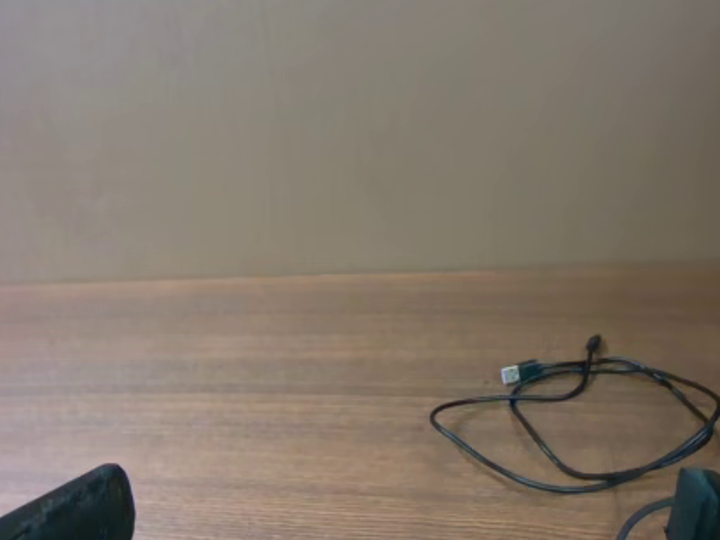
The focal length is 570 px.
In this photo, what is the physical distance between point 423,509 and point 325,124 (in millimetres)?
403

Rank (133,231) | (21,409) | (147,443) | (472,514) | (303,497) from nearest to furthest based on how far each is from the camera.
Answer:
(472,514) → (303,497) → (147,443) → (21,409) → (133,231)

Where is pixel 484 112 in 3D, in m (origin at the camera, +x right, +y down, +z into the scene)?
(0.125, -0.155, 0.556)

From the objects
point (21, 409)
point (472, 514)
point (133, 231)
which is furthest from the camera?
point (133, 231)

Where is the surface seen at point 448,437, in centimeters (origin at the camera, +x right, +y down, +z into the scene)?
(6.1, 11.4, 37.8)

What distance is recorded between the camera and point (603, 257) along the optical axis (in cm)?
59.0

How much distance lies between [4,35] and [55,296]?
28.9cm

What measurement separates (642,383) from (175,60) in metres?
0.53

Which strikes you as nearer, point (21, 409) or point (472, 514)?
point (472, 514)

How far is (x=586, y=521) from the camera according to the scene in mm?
298

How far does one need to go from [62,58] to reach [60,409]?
0.37 meters

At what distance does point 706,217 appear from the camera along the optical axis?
0.55 meters

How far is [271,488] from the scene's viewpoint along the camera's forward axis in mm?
361

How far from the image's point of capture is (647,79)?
51.1 centimetres

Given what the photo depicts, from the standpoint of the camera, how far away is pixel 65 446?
0.43 meters

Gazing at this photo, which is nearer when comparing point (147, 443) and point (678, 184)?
point (147, 443)

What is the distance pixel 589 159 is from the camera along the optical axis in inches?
21.73

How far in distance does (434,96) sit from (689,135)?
250mm

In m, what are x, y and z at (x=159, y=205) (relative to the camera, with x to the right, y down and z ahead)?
(-0.228, -0.074, 0.678)

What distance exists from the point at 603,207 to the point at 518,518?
369 millimetres

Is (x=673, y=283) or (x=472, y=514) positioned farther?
(x=673, y=283)

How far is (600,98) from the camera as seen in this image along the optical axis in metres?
0.53

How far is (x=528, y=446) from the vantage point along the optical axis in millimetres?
359
